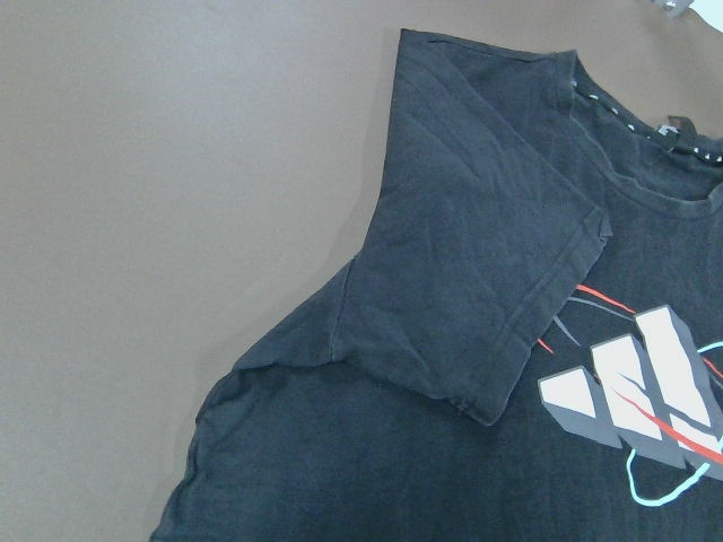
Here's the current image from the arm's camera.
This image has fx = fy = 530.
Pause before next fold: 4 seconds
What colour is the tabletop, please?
Greyish brown.
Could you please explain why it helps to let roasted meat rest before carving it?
Resting helps the meat hold on to its juices, so it stays moist when it is carved.
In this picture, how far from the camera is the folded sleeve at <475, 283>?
around 0.324 m
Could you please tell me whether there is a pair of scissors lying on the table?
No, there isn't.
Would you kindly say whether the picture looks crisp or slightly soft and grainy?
Slightly soft and grainy.
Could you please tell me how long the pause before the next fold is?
4 seconds.
